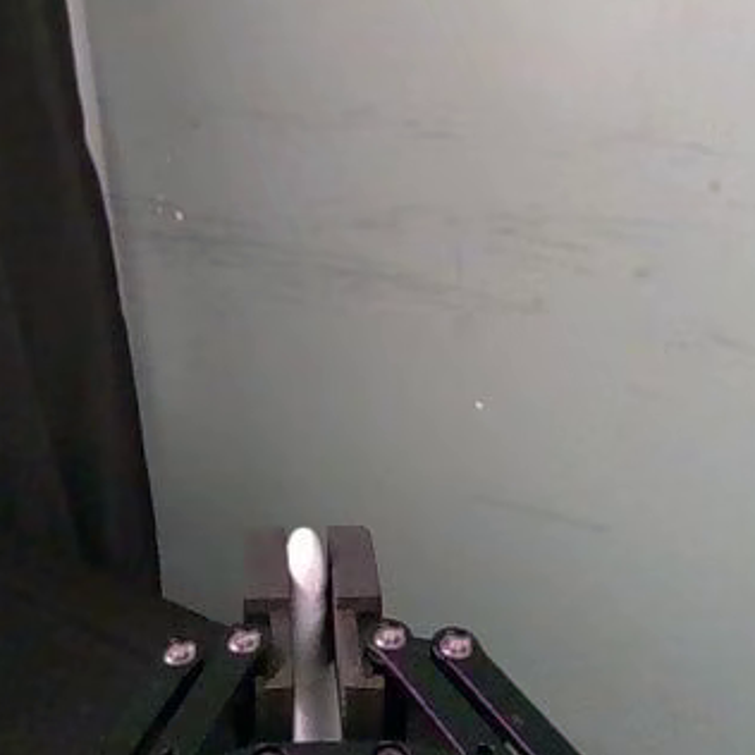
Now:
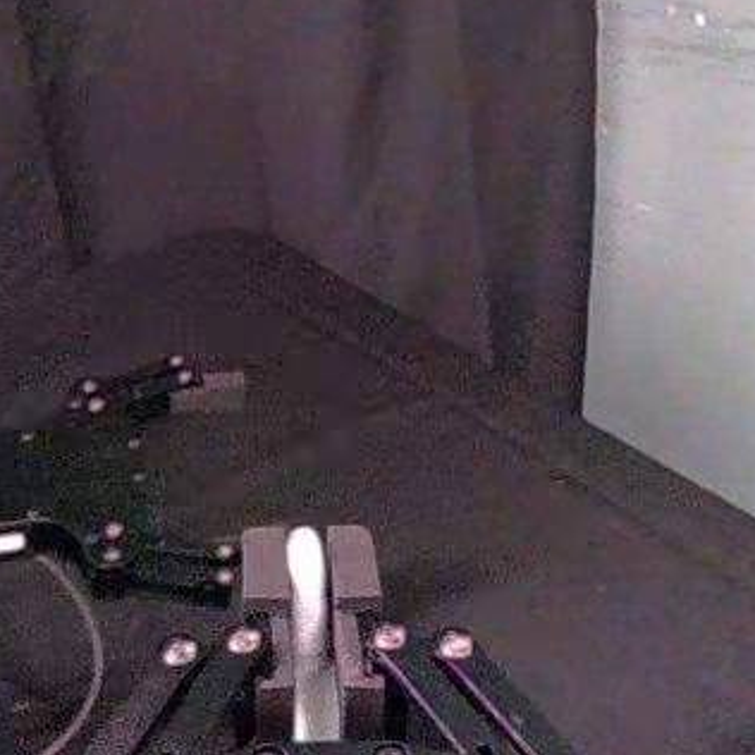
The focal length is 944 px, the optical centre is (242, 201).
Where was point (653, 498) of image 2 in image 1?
[133, 627]
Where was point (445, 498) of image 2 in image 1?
out of view
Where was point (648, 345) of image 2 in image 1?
[196, 481]
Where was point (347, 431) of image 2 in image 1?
out of view
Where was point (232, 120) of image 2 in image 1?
out of view
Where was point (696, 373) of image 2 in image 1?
[233, 499]
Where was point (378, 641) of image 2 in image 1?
on the gripper
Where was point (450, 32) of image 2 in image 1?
out of view
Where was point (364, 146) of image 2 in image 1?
out of view
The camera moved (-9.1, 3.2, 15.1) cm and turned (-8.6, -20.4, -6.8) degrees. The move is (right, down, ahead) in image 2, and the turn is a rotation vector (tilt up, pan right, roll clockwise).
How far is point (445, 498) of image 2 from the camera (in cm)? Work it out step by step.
Match in image 1: out of view, so can't triangulate
Estimated depth ~ 51.8 cm
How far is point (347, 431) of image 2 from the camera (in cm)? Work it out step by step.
Match in image 1: out of view, so can't triangulate
Estimated depth ~ 58.6 cm
